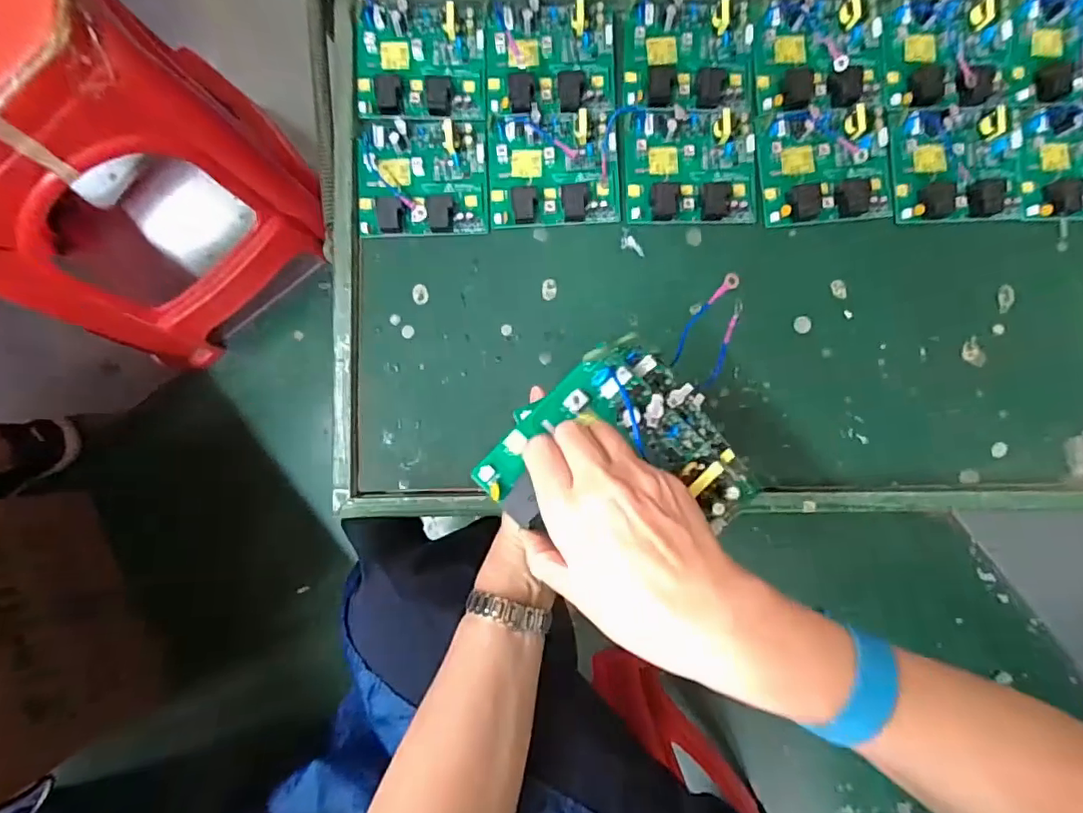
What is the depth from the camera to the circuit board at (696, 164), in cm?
56.2
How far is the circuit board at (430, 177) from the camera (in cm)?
56.3
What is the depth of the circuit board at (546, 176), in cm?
56.2
